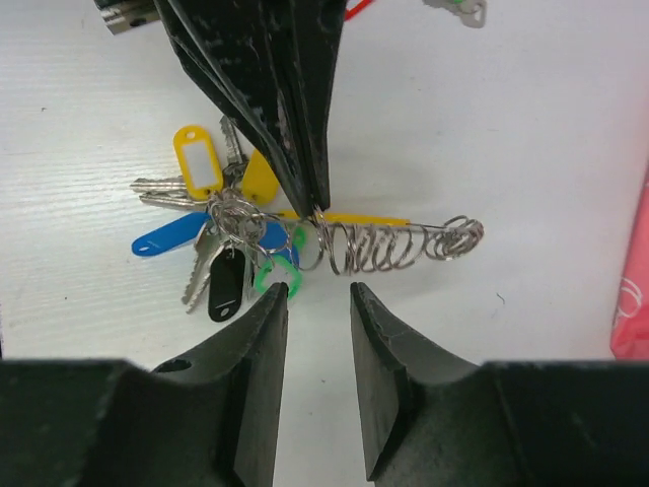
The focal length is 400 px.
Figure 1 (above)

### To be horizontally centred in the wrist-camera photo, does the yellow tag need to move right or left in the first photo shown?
Right

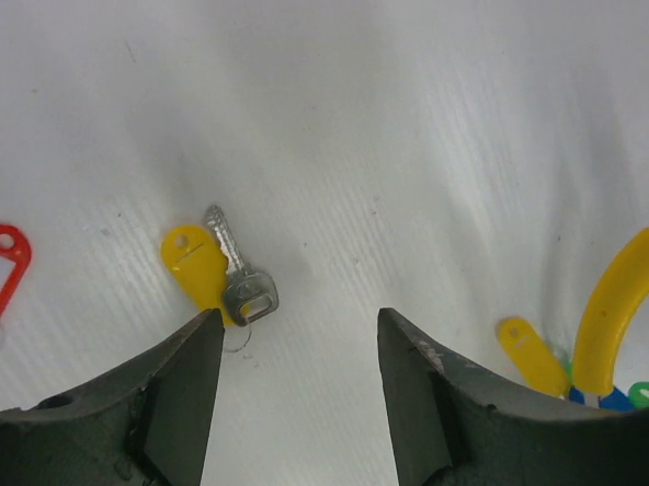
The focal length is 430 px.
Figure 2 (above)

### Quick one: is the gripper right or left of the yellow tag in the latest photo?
Right

